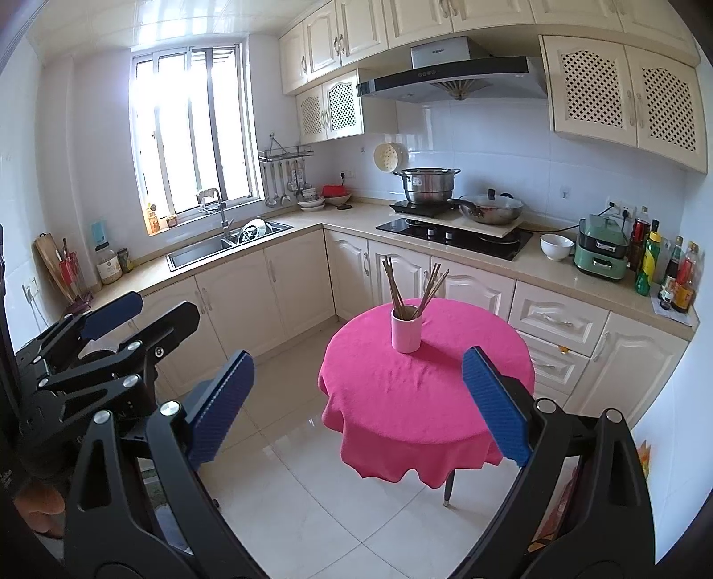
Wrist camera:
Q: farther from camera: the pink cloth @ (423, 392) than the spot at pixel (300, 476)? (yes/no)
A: no
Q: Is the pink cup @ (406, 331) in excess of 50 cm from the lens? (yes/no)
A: yes
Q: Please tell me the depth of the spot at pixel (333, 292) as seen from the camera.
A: 194.5 cm
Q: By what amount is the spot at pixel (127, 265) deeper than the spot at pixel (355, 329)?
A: 44.3 cm
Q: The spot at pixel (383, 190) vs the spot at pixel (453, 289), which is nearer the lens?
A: the spot at pixel (453, 289)
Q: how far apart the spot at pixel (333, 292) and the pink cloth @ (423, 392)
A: 140.8 cm
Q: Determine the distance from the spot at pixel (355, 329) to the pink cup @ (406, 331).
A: 20.1 cm
